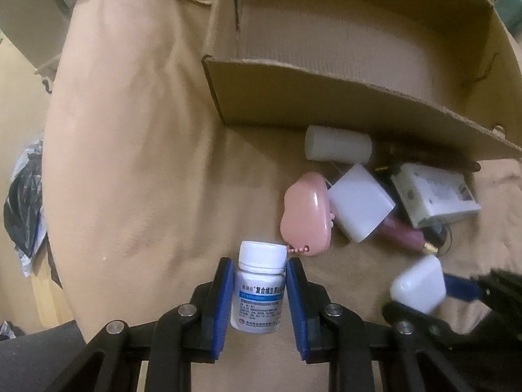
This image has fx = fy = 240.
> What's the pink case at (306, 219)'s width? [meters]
0.032
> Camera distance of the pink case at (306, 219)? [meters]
0.148
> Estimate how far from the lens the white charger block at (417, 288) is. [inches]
5.0
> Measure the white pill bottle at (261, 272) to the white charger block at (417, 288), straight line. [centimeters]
10.9
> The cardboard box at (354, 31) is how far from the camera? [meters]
0.189
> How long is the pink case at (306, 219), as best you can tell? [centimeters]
5.3
